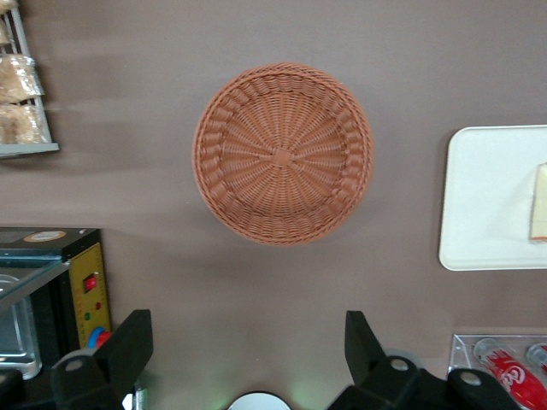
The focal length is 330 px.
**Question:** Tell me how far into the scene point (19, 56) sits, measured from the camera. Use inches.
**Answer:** It's about 21.0 in away.

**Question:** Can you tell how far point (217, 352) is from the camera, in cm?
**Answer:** 68.6 cm.

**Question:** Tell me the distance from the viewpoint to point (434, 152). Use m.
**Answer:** Somewhere near 0.584 m.

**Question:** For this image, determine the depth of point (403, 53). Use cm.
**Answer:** It's roughly 54.8 cm from the lens.

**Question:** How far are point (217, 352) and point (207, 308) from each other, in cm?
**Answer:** Best guess: 10.2 cm.

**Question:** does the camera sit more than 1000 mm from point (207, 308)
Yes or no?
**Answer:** No.

